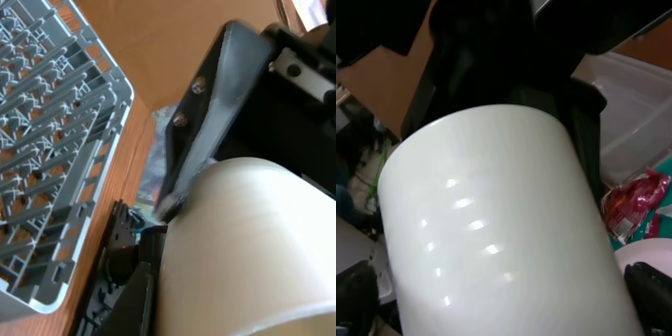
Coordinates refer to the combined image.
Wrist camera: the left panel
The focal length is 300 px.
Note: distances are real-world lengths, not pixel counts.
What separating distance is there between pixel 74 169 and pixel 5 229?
144mm

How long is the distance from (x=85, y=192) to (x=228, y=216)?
41.4 centimetres

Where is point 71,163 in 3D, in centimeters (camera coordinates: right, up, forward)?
(-16.3, 0.7, 50.7)

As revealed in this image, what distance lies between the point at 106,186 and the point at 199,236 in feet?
1.855

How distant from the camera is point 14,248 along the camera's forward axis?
349 mm

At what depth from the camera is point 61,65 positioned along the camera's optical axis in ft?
1.891

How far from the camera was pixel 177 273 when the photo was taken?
67 mm

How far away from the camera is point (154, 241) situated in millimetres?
449

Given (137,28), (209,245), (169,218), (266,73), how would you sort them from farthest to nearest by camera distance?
(137,28) > (266,73) > (169,218) > (209,245)

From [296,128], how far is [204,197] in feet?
0.246

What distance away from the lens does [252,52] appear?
12.1cm

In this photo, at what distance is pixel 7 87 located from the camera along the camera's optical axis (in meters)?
0.463

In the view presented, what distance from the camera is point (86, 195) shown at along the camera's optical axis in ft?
1.508

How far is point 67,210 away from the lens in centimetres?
45.3

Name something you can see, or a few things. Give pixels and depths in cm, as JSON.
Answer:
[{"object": "cup", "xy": [299, 252], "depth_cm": 5.6}]

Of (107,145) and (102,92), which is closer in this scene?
(107,145)

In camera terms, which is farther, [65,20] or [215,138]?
[65,20]

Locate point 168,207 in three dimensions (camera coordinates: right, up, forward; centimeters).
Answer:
(0.0, -1.3, 10.1)
